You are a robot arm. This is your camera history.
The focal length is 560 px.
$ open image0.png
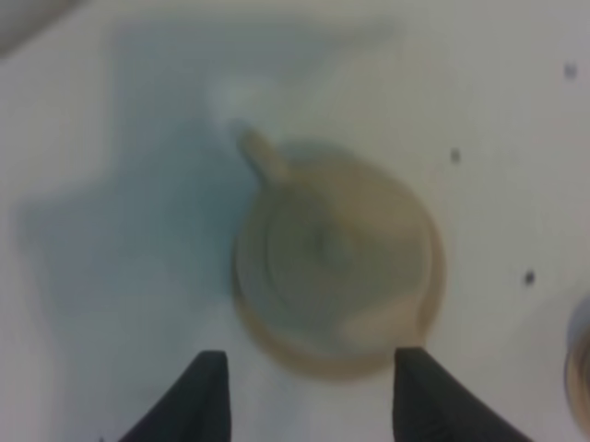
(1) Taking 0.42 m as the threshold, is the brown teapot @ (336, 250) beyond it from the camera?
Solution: no
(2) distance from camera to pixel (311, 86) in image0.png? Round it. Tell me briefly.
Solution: 0.32 m from the camera.
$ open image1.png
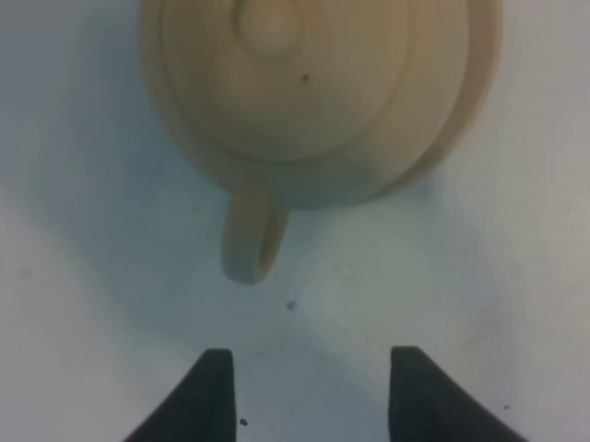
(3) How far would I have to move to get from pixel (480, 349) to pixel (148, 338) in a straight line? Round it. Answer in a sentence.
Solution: It comes to 0.13 m.
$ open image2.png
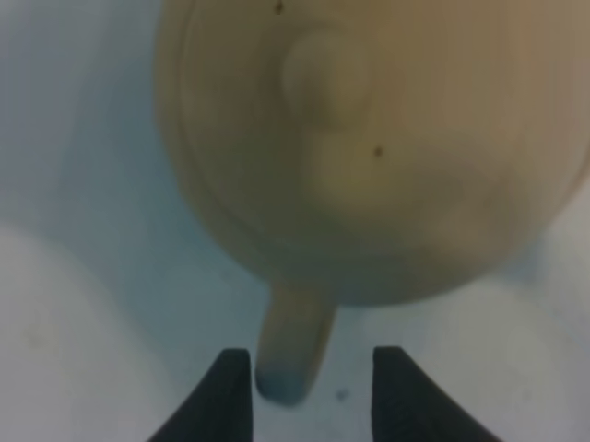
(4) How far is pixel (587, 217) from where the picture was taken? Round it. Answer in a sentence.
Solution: I'd say 0.15 m.
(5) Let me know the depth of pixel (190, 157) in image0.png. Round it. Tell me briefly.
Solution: Looks like 0.31 m.
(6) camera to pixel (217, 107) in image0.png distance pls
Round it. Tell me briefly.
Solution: 0.32 m, roughly.
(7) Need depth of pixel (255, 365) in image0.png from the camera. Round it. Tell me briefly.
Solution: About 0.29 m.
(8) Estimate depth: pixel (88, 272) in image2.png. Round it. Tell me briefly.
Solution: 0.21 m or so.
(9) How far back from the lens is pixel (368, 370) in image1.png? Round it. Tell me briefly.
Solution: Looks like 0.22 m.
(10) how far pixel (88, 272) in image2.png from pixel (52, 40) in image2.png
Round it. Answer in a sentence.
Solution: It's about 0.08 m.
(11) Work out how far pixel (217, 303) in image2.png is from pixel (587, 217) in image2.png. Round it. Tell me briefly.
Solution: About 0.12 m.
